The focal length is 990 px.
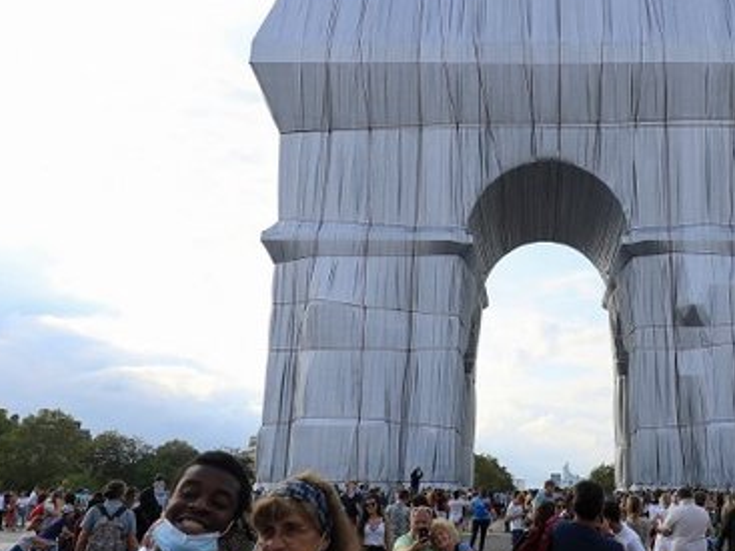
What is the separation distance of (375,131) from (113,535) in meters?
18.9

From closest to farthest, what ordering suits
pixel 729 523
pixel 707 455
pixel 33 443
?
pixel 729 523 → pixel 707 455 → pixel 33 443

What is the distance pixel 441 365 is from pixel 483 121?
21.6 feet

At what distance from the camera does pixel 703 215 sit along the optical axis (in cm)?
2482

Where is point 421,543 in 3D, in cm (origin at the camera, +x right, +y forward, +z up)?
(36, 632, -170)

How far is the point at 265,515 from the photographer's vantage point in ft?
7.99

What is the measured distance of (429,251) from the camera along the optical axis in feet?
84.0

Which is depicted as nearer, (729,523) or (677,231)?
(729,523)

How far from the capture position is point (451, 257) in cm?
2557

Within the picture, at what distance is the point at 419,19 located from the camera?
1060 inches

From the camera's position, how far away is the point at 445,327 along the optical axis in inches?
993

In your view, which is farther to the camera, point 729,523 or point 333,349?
point 333,349

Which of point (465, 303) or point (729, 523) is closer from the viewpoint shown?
point (729, 523)

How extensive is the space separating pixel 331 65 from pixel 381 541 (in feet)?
60.7

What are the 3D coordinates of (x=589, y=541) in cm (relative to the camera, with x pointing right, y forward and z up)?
(106, 462, -127)

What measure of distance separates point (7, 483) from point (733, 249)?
4632 centimetres

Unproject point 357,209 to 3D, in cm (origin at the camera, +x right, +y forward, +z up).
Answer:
(-16, 2638, 174)

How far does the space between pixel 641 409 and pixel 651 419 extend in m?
0.38

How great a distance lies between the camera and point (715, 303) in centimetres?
2368

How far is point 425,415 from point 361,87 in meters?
8.78

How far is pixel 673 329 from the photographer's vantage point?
23.9 metres

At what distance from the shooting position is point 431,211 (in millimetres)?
26182

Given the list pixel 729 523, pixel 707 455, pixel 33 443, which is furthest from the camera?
pixel 33 443
